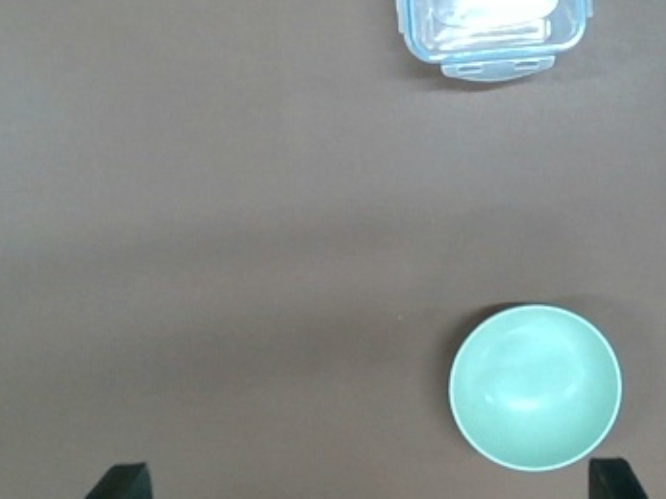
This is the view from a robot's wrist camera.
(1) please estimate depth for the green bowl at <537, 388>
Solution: The green bowl at <537, 388> has a depth from the camera of 63.0 centimetres.
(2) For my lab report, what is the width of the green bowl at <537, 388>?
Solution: Measured across, the green bowl at <537, 388> comes to 13.9 centimetres.
